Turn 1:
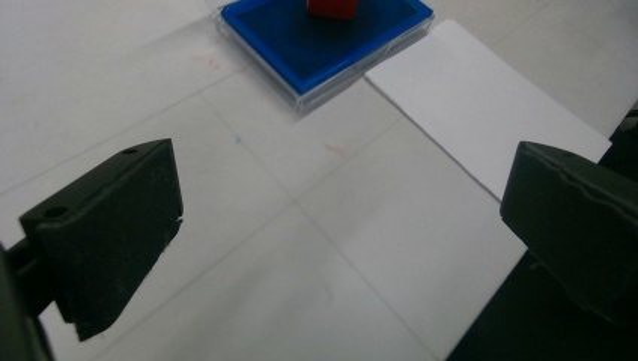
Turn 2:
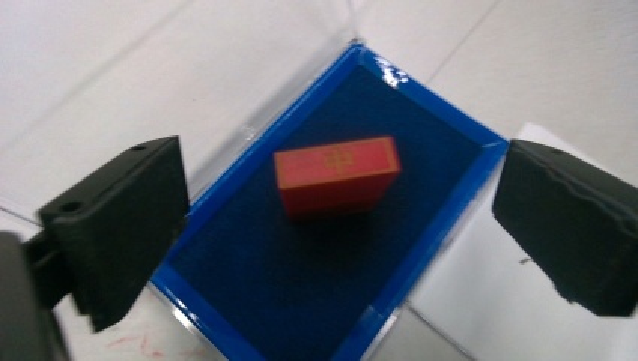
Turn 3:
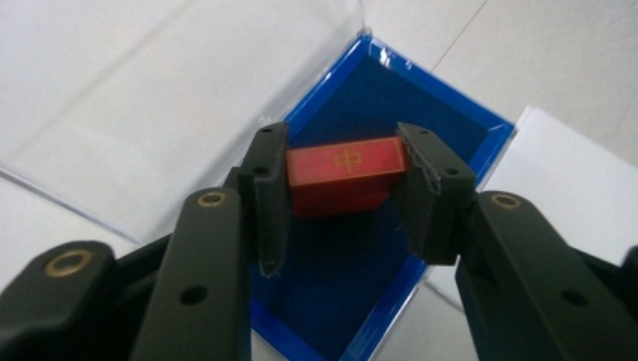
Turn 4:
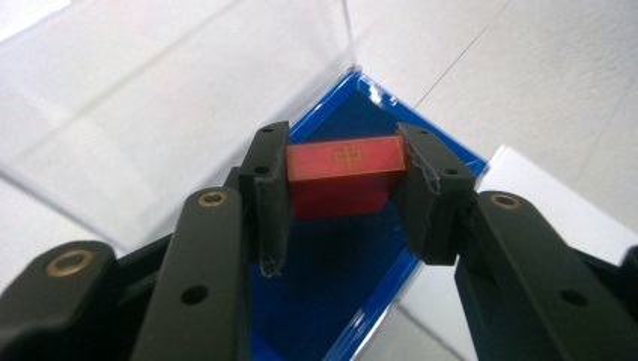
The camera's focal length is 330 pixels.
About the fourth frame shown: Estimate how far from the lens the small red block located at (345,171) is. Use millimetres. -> 97mm
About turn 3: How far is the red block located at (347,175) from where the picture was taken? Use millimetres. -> 97mm
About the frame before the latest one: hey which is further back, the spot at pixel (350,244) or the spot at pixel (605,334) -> The spot at pixel (350,244)
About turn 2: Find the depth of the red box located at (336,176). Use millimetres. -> 92mm
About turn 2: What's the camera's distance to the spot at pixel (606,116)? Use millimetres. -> 160mm
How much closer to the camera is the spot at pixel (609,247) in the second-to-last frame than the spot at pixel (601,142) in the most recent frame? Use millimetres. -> 43mm
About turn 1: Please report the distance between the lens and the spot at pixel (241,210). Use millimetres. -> 173mm
